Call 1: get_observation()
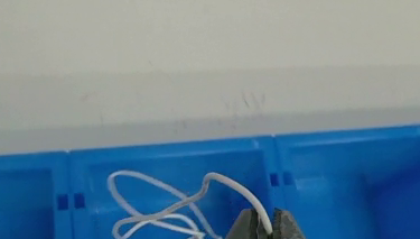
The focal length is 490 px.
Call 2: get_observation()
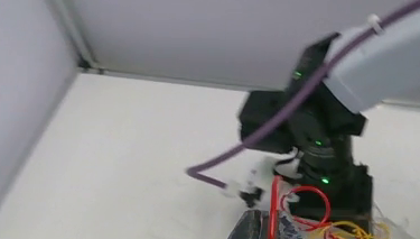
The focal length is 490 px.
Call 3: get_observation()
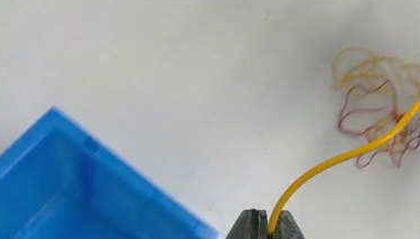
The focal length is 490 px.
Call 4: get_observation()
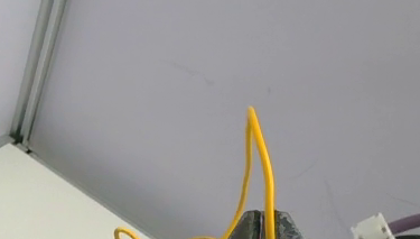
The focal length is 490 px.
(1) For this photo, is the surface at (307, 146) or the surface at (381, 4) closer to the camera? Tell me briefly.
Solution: The surface at (381, 4).
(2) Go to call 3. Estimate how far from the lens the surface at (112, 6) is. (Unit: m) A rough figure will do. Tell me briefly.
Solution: About 0.52 metres from the camera.
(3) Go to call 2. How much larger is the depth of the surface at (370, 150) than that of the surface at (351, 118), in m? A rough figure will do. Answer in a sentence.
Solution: That's about 0.25 metres.
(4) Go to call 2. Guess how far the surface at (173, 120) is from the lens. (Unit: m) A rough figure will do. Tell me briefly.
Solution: 0.80 metres, roughly.
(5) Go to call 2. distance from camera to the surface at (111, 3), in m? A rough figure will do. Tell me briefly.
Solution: Maybe 0.84 metres.
